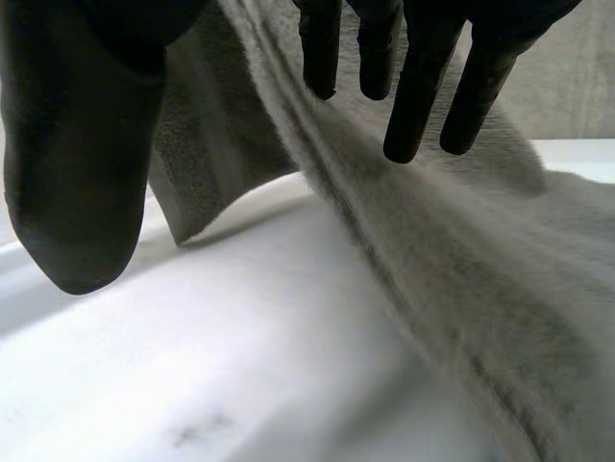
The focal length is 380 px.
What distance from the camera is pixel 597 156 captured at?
48.7 centimetres

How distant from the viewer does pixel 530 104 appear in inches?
24.21

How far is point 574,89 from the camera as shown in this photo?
57.1 centimetres

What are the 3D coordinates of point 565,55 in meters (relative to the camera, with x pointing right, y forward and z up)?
(0.393, 0.564, 0.259)

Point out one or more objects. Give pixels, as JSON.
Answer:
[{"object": "towel", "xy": [461, 290]}]

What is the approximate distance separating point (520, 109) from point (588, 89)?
0.306 ft

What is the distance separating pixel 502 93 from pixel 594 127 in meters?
0.146

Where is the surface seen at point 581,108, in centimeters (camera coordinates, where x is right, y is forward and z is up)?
(42.5, 57.3, 18.3)

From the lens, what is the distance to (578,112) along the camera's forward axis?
0.577 metres

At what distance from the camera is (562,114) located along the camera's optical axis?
59.1 cm

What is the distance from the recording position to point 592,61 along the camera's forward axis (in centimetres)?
54.6

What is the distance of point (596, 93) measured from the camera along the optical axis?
1.823ft

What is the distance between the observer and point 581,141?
1.886 feet
